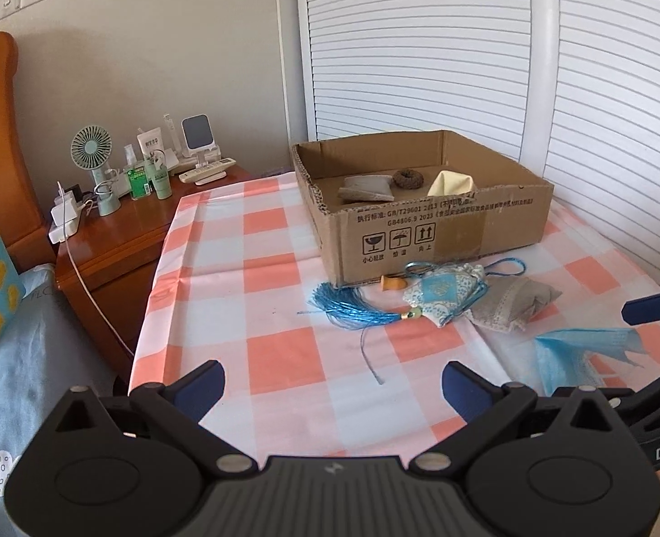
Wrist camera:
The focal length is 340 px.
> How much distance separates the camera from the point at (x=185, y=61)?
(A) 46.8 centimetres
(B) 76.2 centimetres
(B) 76.2 centimetres
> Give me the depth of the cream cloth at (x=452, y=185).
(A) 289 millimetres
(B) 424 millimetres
(A) 289 millimetres
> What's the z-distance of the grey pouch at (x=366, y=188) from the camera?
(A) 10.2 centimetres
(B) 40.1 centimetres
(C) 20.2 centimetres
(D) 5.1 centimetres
(B) 40.1 centimetres
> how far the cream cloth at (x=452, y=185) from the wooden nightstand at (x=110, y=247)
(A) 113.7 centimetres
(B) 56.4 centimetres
(B) 56.4 centimetres
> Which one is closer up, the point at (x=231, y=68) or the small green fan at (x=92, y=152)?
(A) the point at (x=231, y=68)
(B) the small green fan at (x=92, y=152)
(B) the small green fan at (x=92, y=152)
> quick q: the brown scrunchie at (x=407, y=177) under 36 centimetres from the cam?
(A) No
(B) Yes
(A) No
